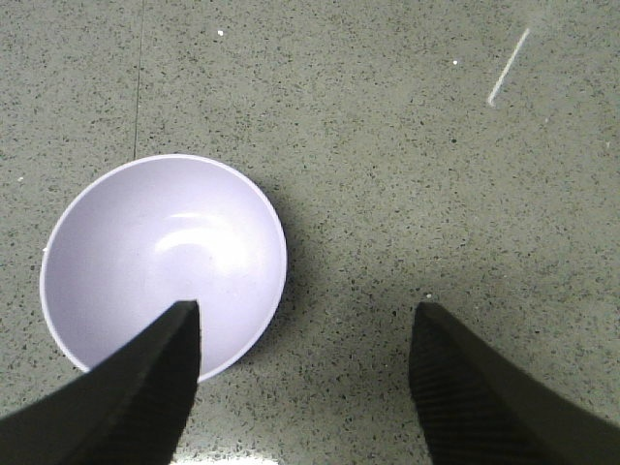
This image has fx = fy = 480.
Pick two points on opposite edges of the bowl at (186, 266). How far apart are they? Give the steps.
Real span ≈ 13.5 cm
Edge pixels: (44, 255), (285, 275)
Apparent span = √((285 − 44)² + (275 − 255)²) = 242 px
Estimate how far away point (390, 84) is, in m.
0.379
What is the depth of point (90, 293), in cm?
28.7
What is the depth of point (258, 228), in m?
0.291
